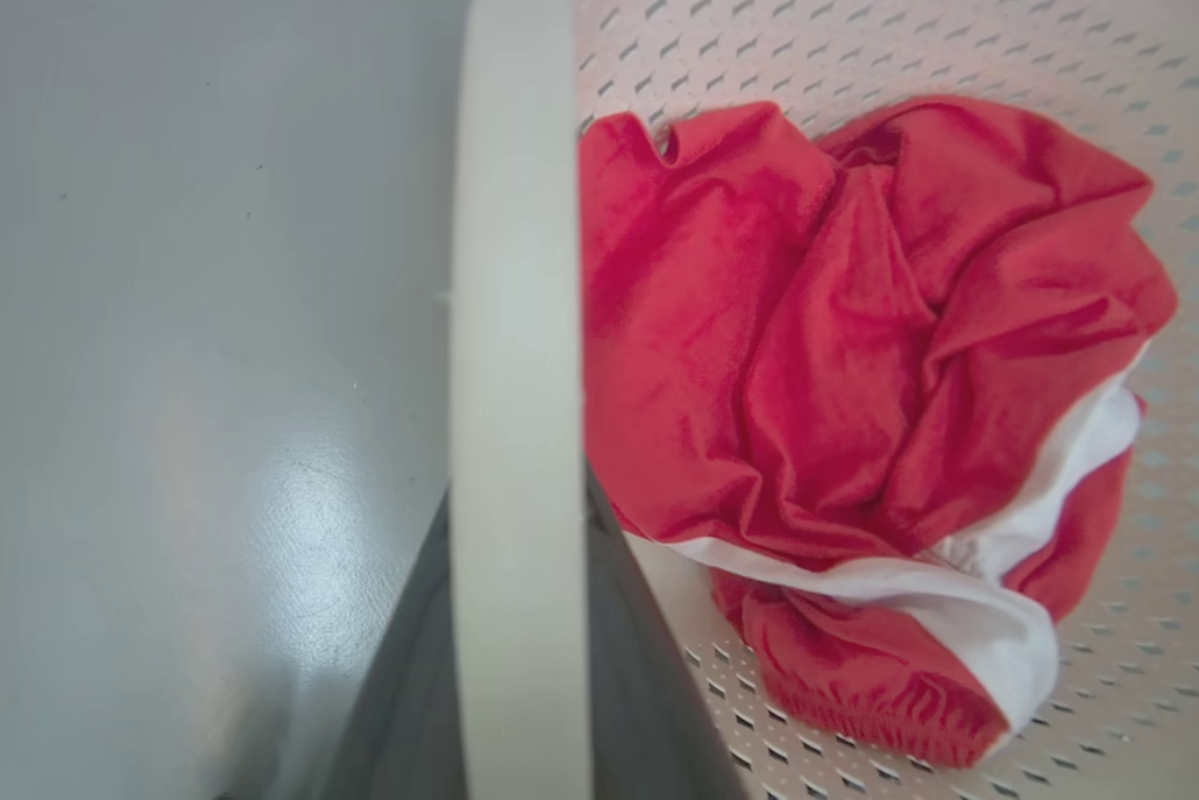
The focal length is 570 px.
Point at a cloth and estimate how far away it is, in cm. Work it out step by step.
Position in the image: (880, 301)
Opposite edges: (875, 113), (889, 745)
Size in pixels = √((889 − 875)² + (745 − 113)²) = 632 px
Real size ≈ 19.2 cm
Distance = focal length × real size ÷ size in pixels = 570 × 19.2 ÷ 632 = 17.3 cm
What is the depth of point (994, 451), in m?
0.154
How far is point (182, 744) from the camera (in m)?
0.200
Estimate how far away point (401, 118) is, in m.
0.213
